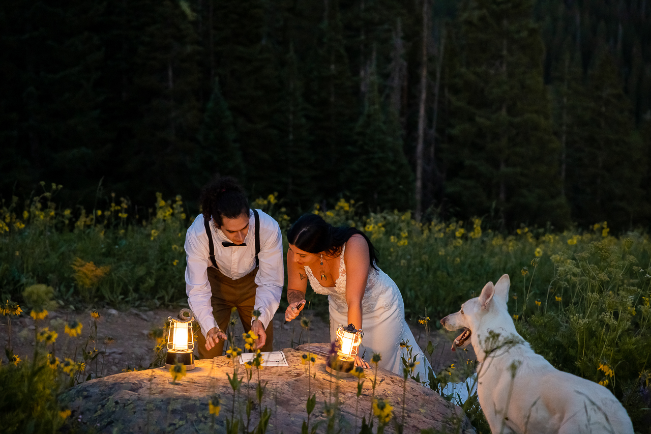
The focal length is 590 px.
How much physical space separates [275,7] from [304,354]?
4311cm

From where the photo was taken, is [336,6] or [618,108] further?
[618,108]

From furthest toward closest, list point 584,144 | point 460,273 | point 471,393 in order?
point 584,144 > point 460,273 > point 471,393

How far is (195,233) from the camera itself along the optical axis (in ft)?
15.9

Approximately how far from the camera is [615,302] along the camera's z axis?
4.00 meters

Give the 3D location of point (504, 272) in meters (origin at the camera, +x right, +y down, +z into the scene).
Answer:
(2.51, 0.78, 8.33)

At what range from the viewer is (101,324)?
6.36 metres

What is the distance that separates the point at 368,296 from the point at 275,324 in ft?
7.32

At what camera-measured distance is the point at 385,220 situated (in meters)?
10.9

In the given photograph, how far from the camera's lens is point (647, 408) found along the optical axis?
3.84m

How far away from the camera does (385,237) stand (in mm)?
9688

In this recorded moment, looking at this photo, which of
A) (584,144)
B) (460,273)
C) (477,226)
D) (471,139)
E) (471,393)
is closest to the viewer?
(471,393)

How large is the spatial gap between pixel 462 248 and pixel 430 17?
23682 mm

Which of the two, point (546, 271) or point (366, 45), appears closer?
point (546, 271)

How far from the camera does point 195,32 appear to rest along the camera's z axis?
32.2 metres

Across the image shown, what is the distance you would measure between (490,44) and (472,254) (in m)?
30.3

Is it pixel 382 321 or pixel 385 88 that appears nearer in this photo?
pixel 382 321

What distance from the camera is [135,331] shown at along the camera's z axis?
6379mm

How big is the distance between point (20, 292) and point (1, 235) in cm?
170

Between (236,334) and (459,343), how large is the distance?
3.18 m

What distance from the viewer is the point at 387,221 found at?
1115 centimetres

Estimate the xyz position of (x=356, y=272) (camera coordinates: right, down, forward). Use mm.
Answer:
(248, 451, 4789)

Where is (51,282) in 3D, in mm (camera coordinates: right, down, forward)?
(-3118, 740, 6754)
